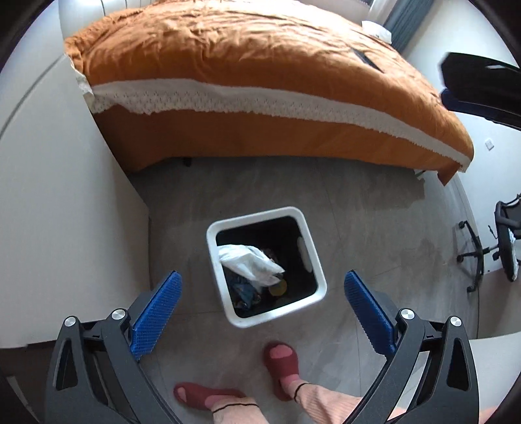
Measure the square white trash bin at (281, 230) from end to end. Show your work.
Actual size ≈ 20.6 cm
Endpoints: (251, 214), (281, 316)
Apparent size = √((281 - 251)² + (316 - 214)²) = 106 px
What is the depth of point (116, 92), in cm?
28.2
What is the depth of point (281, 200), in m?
0.771
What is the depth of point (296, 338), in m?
0.596
